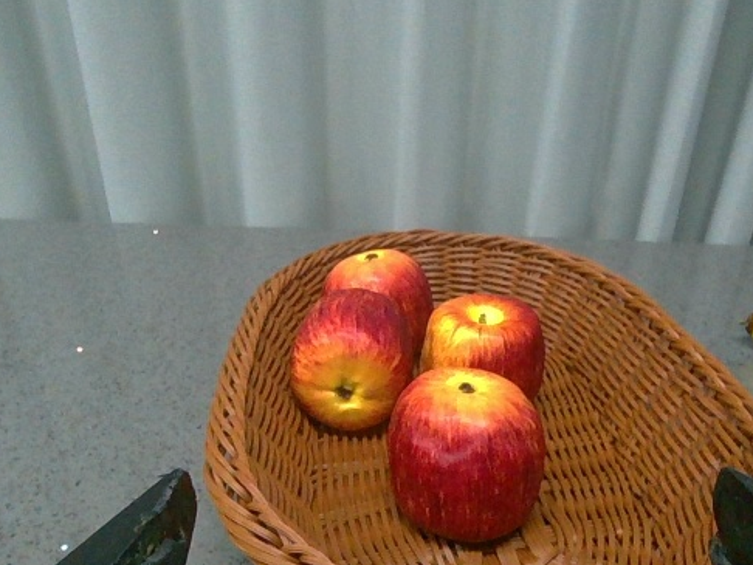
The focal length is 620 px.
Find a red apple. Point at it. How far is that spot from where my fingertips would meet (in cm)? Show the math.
Where the fingertips would meet: at (442, 479), depth ≈ 10.2 cm
Red apple: at (467, 434), depth ≈ 24.5 cm
Ahead = object depth - fingertip depth = 24.5 - 10.2 = 14.3 cm
Right of the fingertips ≈ 2.2 cm
Down from the fingertips ≈ 1.2 cm
Straight-line distance = sqrt(ahead^2 + right^2 + down^2) = sqrt(14.3^2 + 2.2^2 + 1.2^2) = 14.5 cm
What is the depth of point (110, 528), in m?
0.08
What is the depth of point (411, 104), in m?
0.60
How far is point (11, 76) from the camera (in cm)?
60.4
